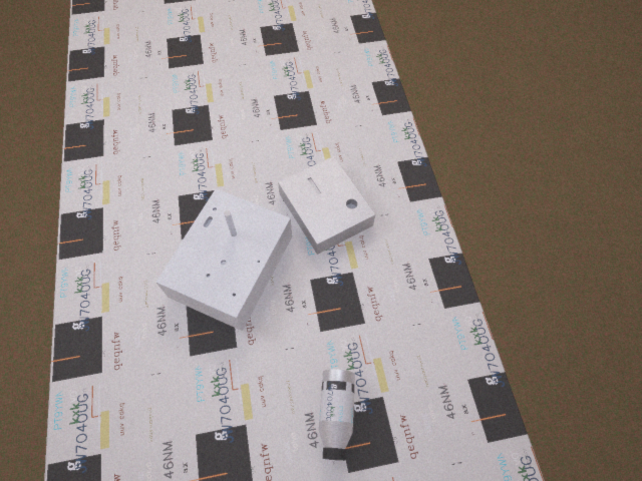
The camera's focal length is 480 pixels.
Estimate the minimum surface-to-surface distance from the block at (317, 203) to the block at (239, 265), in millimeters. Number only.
20
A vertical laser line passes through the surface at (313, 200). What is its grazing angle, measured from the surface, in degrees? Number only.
90
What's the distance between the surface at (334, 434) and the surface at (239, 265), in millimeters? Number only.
264
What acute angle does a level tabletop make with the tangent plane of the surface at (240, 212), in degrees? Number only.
0
